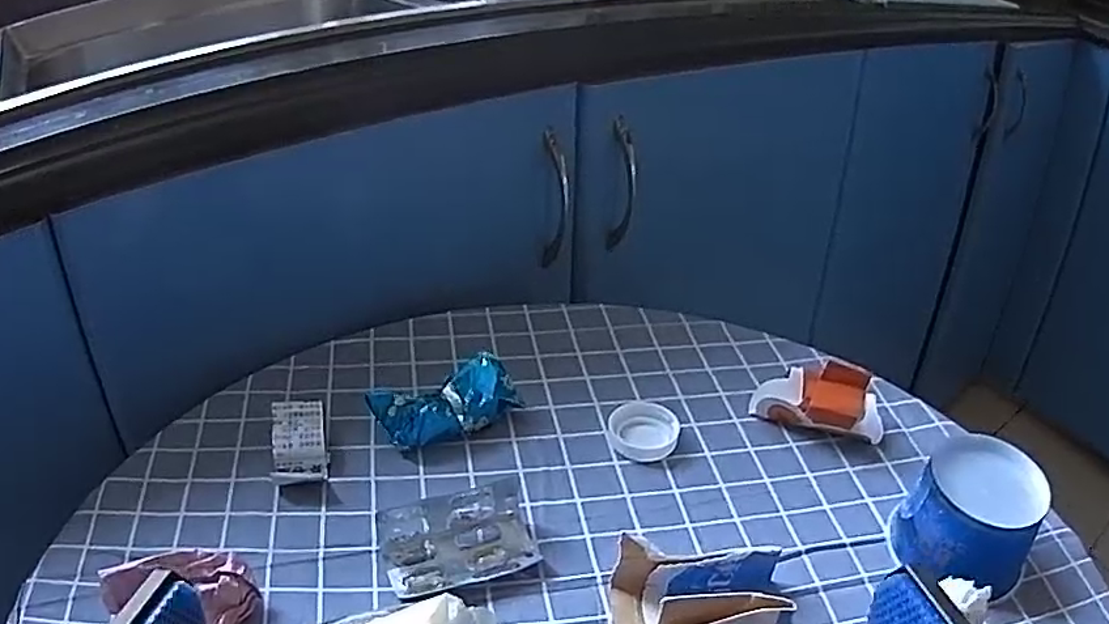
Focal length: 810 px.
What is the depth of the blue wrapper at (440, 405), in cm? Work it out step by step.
Real size ~ 7.7 cm
Opposite edges: (380, 427), (511, 381)
Apparent size = sqrt((511 - 380)**2 + (427 - 381)**2) = 139 px
Distance from the camera = focal length * real size / apparent size = 810 * 7.7 / 139 = 44.9 cm
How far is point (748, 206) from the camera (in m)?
0.73
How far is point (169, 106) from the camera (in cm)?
40.4
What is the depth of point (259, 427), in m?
0.45
